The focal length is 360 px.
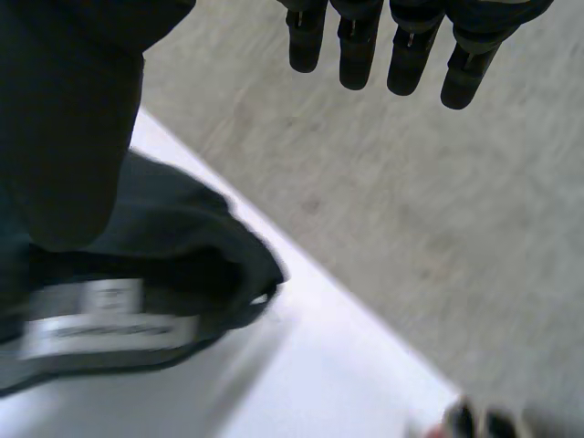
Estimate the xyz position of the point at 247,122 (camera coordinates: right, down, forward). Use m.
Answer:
(-0.067, -0.153, 0.591)

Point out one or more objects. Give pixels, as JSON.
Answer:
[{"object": "shorts", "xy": [183, 237]}]

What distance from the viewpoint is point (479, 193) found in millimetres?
502

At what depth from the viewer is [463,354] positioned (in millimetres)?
550

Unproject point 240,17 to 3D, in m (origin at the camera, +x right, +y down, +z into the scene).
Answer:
(-0.076, -0.314, 0.565)

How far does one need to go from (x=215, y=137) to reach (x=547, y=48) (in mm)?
483

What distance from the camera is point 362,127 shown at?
53.6 cm

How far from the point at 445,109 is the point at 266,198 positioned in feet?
0.985

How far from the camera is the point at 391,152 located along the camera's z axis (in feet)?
1.737

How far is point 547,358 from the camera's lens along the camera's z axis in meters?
0.515

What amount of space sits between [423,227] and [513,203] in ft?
0.397

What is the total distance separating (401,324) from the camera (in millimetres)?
570

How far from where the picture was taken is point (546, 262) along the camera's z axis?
491 millimetres

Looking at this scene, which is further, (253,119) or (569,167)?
(253,119)

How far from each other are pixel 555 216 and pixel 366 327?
0.301 meters

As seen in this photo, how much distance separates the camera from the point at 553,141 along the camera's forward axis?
1.514ft
